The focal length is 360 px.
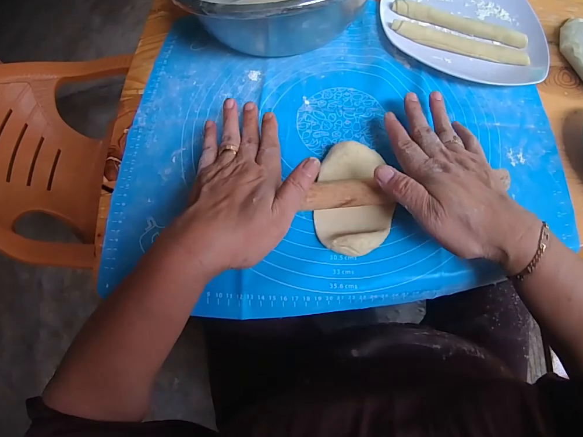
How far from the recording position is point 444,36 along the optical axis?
0.359 m

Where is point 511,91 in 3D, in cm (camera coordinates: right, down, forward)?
(26.1, -15.0, 34.9)

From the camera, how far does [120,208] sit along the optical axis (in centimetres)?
35.4

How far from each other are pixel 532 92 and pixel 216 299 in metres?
0.425

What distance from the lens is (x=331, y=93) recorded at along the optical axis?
37.2cm

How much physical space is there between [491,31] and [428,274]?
32.3 cm

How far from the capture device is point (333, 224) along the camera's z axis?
1.053 ft

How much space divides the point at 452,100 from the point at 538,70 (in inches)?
5.37

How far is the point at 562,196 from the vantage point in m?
0.302

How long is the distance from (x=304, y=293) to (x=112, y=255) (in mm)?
200

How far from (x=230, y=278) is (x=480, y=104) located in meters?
0.322

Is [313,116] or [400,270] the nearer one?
[400,270]

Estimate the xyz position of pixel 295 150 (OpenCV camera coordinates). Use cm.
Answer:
(0.3, -6.8, 35.4)

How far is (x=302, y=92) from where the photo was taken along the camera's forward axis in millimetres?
377

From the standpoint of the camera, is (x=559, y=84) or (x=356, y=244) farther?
(x=559, y=84)

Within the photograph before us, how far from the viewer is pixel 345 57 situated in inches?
15.26

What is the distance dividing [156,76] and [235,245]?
0.283m

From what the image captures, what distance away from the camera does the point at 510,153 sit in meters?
0.324

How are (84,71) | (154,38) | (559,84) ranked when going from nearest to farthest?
(559,84) < (154,38) < (84,71)

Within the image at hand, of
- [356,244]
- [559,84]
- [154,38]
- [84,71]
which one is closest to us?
[356,244]

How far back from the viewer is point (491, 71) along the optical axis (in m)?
0.351

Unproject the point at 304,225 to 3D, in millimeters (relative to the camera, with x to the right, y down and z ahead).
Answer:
(11, 7, 326)
